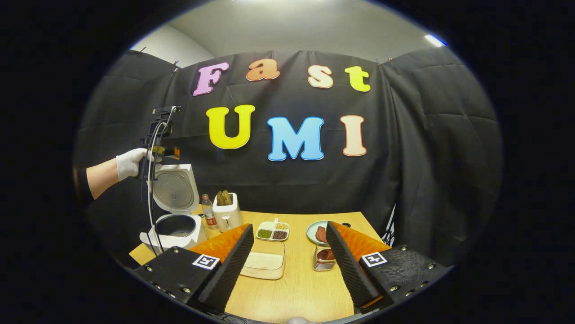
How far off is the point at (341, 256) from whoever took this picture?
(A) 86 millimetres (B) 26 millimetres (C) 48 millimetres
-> A
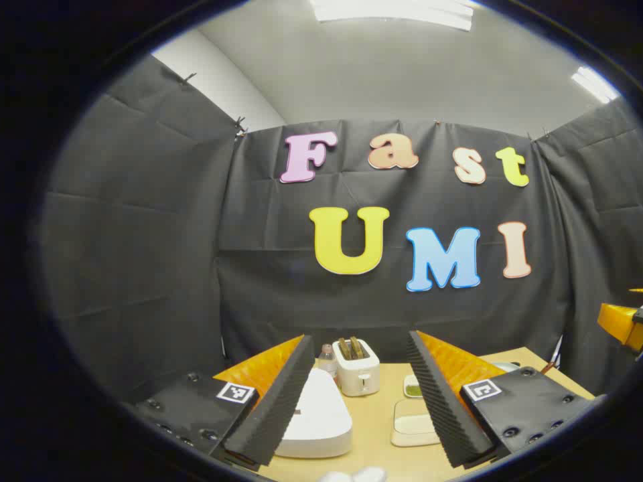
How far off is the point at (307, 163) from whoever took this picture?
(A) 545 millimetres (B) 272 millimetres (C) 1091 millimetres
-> C
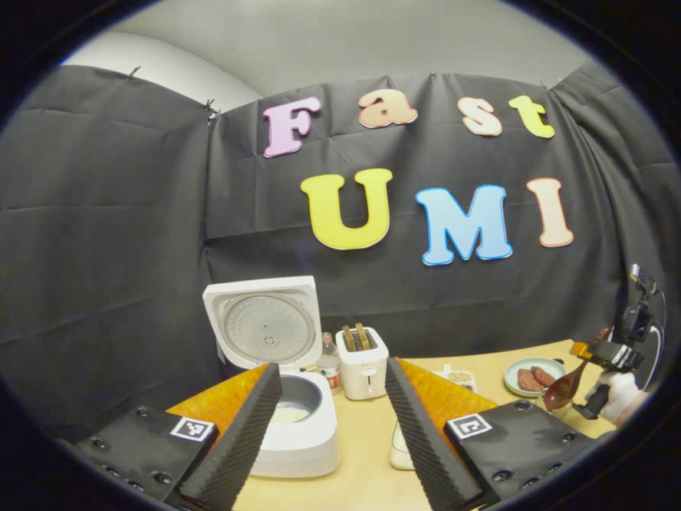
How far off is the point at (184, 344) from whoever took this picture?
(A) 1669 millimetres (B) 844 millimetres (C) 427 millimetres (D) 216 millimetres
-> B
